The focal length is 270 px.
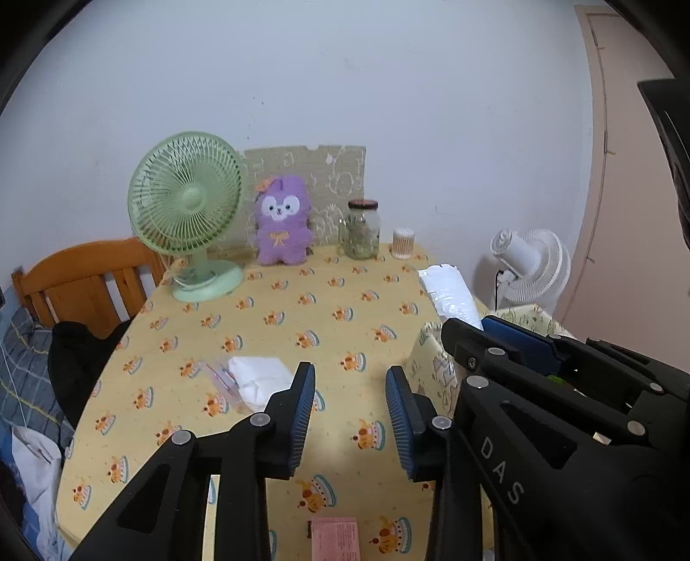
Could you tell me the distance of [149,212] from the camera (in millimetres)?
319

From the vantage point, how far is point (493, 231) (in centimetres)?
81.3

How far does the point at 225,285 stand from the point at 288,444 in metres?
0.509

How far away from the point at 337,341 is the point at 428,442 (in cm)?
32.8

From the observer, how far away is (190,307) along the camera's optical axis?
1.496 ft

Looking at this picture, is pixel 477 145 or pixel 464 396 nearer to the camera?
pixel 464 396

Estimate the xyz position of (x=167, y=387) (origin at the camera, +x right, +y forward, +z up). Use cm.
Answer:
(-24.7, 29.0, -11.8)

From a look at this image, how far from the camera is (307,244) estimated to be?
0.620 metres

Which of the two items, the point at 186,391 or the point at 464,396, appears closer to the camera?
the point at 464,396

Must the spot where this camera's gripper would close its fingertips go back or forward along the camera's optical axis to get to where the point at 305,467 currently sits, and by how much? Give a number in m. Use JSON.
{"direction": "forward", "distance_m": 0.093}

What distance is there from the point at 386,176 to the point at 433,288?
614 mm

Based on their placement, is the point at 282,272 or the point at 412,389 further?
the point at 282,272

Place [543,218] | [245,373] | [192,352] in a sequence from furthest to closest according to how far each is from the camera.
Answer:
[543,218] → [192,352] → [245,373]

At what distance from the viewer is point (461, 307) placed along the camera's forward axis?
14.1 cm

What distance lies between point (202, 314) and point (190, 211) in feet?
0.624

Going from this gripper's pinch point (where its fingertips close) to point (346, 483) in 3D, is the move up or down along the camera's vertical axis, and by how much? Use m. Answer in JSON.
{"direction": "down", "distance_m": 0.137}

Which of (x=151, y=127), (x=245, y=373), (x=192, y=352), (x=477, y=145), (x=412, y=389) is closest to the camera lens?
(x=245, y=373)

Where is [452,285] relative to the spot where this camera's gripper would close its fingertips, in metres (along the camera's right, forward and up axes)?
(0.063, 0.020, 0.044)

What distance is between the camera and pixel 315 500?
0.193 meters

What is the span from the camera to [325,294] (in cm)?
50.5

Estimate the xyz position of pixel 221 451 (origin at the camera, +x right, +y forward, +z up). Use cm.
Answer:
(-3.8, 6.3, -4.4)

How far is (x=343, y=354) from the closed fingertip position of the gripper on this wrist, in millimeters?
243

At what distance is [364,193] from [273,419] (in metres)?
0.693

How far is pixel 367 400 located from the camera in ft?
0.987

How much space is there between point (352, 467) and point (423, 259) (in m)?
0.556

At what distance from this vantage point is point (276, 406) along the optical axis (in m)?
0.084

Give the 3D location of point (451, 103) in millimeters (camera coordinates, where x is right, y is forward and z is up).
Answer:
(299, 566, 570)
